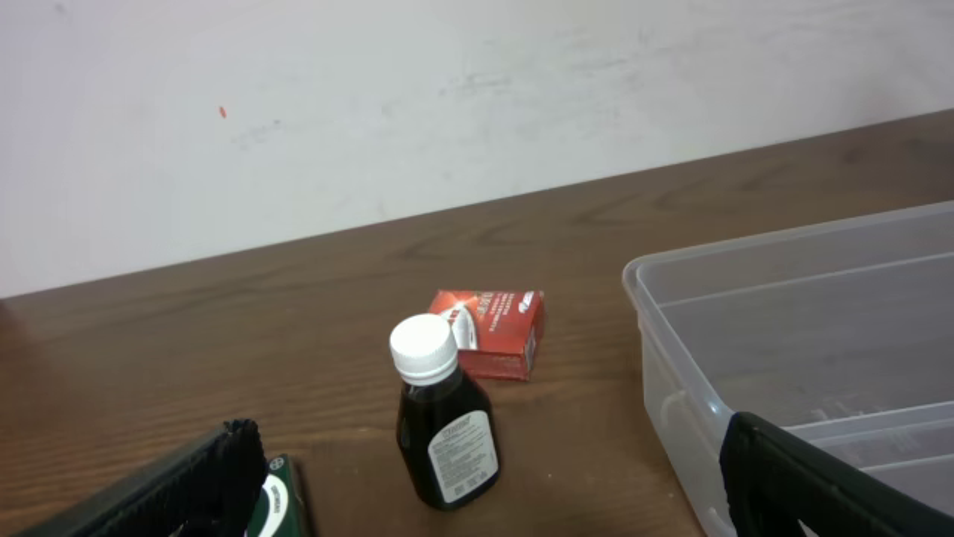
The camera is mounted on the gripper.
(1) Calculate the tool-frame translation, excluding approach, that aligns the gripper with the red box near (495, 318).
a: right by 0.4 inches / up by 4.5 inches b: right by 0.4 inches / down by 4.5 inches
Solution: b
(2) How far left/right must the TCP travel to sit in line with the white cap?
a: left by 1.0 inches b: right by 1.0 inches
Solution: a
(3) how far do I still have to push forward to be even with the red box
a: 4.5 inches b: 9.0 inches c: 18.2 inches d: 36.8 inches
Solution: b
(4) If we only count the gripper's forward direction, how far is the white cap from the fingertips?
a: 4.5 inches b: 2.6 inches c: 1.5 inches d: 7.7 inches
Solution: a
